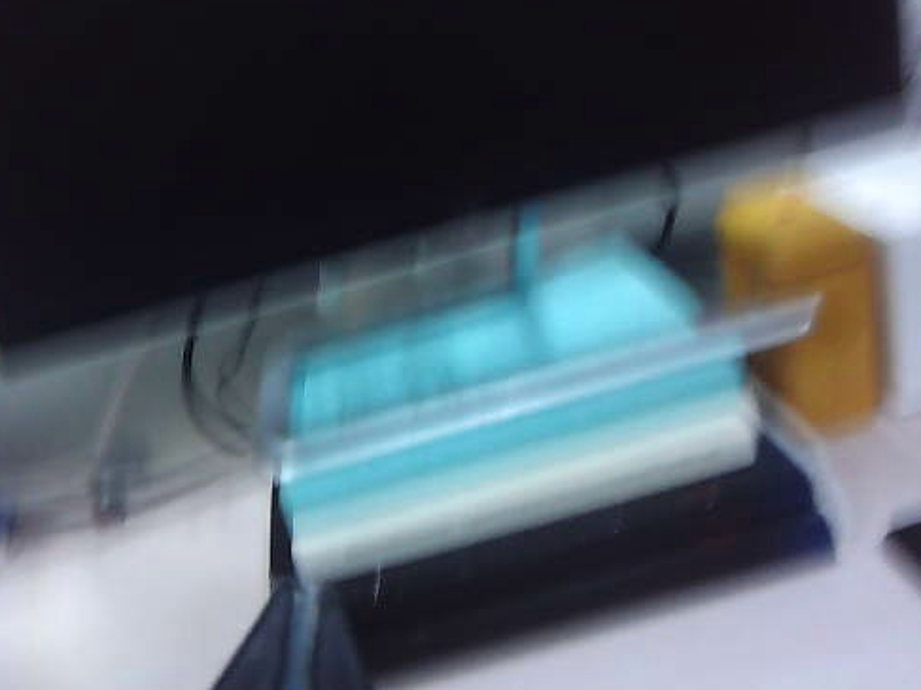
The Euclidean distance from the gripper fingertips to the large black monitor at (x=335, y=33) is 38.0 cm.
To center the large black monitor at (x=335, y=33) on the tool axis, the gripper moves 2.4 cm left and 5.1 cm down.
